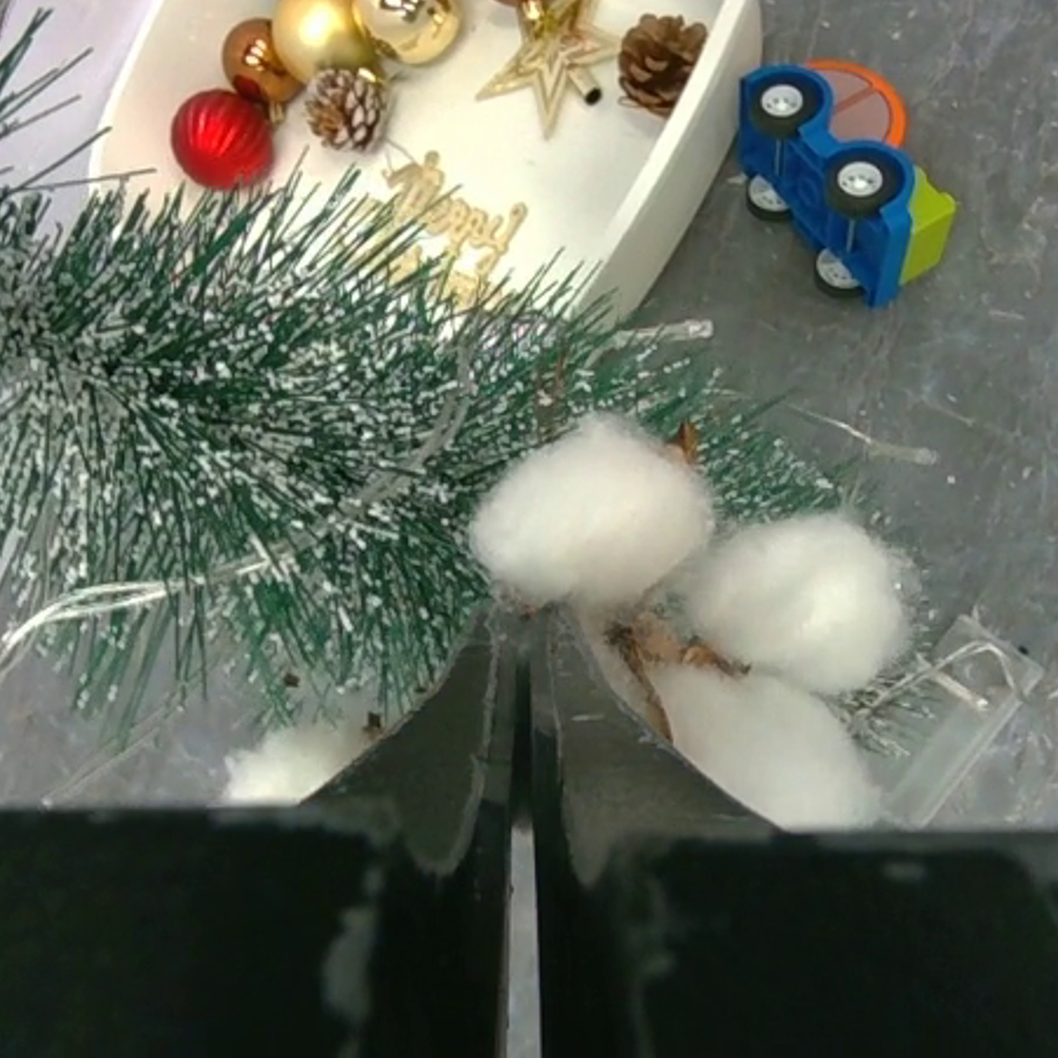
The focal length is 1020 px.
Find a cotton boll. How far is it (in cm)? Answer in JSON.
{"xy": [589, 519], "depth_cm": 14.2}
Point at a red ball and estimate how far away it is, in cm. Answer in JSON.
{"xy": [224, 148], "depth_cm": 57.7}
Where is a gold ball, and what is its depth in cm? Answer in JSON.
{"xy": [322, 38], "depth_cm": 54.1}
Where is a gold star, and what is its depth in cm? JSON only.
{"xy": [564, 43], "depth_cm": 50.6}
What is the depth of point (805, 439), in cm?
41.5
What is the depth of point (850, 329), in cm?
41.3
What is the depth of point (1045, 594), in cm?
36.1
